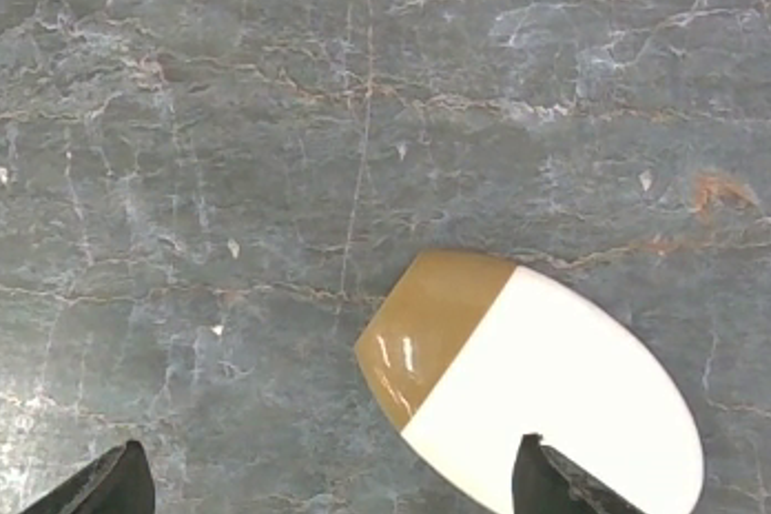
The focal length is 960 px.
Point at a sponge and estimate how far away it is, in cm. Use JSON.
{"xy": [535, 382], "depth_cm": 25.1}
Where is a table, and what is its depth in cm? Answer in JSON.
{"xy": [72, 222], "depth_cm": 28.2}
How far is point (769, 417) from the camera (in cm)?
27.4
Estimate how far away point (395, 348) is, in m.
0.26
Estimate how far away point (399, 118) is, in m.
0.29
